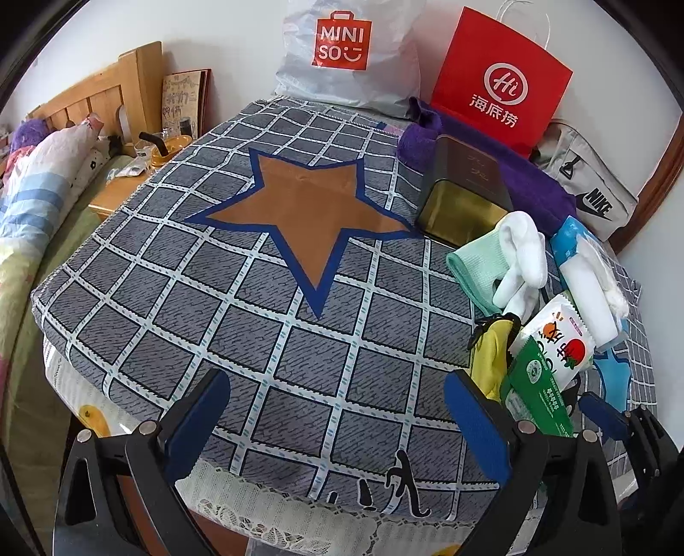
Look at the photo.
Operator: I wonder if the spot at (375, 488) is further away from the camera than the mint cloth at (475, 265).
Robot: No.
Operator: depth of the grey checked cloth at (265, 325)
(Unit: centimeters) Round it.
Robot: 16
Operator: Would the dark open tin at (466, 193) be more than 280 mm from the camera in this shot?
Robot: No.
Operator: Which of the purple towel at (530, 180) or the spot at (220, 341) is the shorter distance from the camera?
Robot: spot at (220, 341)
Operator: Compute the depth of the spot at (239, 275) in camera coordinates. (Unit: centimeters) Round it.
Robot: 17
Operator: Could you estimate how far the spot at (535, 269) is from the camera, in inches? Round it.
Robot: 6
